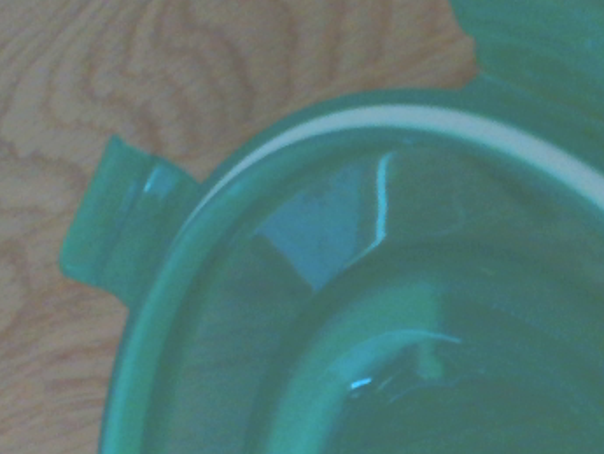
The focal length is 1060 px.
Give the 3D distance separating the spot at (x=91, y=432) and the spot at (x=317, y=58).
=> It's about 11.4 cm.
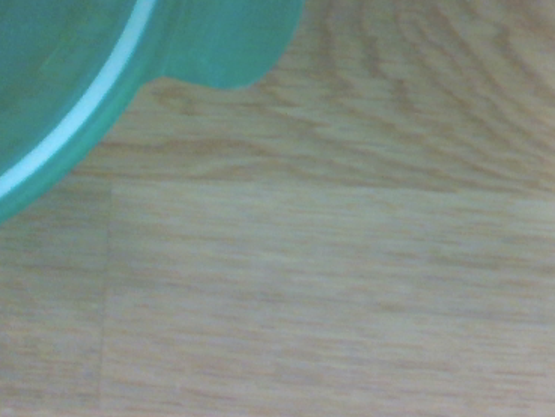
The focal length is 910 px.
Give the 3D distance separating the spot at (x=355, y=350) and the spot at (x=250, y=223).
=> It's about 3.5 cm.
